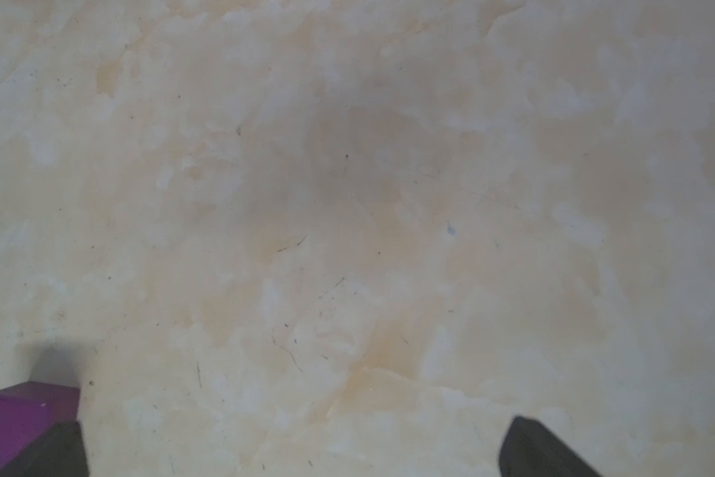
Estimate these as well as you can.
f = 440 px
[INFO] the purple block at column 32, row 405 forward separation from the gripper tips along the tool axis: 7.1 cm
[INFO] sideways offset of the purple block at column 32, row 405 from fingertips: 12.0 cm to the left
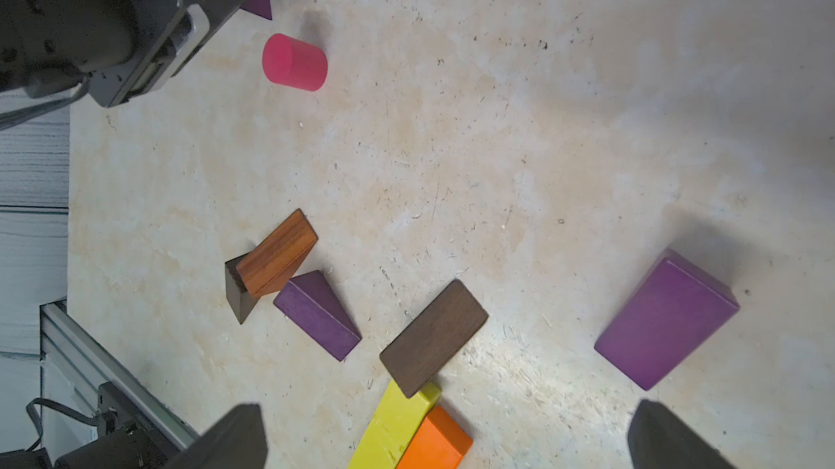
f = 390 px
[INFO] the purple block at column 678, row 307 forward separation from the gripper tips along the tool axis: 5.8 cm
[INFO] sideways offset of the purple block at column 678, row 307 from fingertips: 9.1 cm to the right
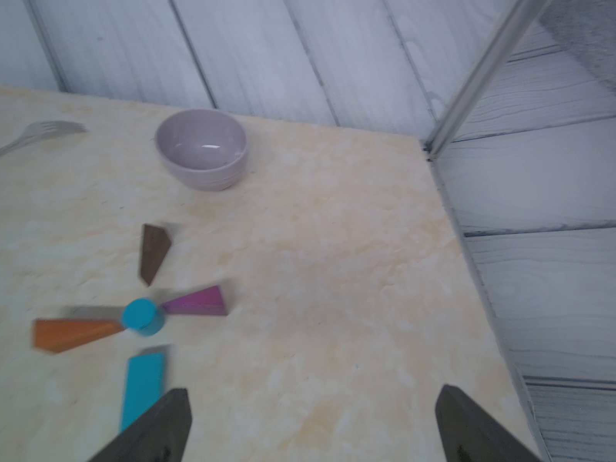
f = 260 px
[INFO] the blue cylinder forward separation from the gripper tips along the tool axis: 12.6 cm
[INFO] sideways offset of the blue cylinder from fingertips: 16.6 cm to the left
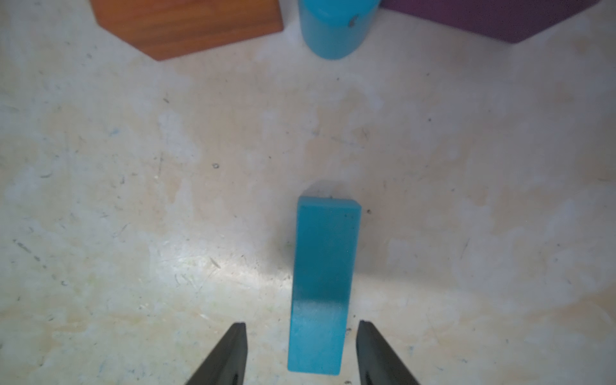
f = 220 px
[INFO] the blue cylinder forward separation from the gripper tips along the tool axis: 2.0 cm
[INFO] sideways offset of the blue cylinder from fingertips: 0.7 cm to the right
